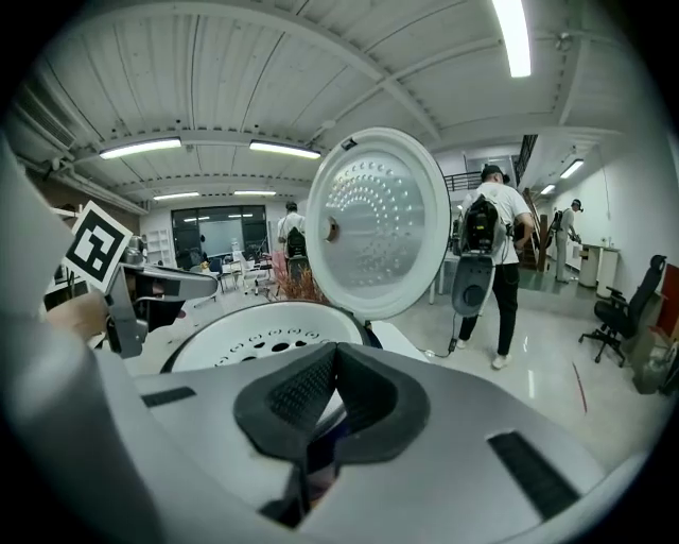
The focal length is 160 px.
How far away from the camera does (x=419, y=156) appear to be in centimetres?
13.3

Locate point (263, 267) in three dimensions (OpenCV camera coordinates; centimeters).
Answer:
(-175.9, 1.3, 356.0)

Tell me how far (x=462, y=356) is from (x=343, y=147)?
183.0 cm

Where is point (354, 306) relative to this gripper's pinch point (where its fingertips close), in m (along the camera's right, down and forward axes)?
(0.031, 0.006, 0.127)

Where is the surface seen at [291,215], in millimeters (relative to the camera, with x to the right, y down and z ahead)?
(-686, -745, 2211)

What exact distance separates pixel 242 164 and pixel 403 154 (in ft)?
13.67

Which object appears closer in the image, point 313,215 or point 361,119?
point 313,215

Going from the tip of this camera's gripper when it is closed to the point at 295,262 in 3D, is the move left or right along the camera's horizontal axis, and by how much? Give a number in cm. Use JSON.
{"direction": "left", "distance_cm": 60.8}

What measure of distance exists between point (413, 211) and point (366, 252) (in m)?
0.09

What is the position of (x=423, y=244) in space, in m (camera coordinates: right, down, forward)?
(0.087, -0.022, 0.153)

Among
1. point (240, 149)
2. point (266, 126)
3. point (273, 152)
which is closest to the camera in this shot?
point (266, 126)

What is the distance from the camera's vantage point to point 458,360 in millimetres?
1144

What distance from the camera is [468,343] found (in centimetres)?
130.7

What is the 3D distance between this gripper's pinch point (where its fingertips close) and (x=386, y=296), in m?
0.11

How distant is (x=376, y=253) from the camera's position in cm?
21.0

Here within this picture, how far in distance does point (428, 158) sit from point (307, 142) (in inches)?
118.17

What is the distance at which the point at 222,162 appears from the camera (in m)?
2.61

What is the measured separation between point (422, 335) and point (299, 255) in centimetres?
189.0

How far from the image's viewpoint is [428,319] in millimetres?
1870

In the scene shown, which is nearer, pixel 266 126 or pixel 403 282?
pixel 403 282

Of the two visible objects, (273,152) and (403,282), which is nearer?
(403,282)

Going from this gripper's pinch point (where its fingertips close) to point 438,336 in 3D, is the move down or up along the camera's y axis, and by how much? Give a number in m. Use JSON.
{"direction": "down", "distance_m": 0.718}

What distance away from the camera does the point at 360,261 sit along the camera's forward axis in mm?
235

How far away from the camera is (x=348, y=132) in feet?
7.51

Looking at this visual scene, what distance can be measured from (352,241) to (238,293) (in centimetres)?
379.2

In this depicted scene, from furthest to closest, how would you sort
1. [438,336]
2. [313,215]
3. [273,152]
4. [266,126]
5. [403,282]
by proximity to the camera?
[273,152] → [266,126] → [438,336] → [313,215] → [403,282]

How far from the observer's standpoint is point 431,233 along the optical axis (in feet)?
0.47
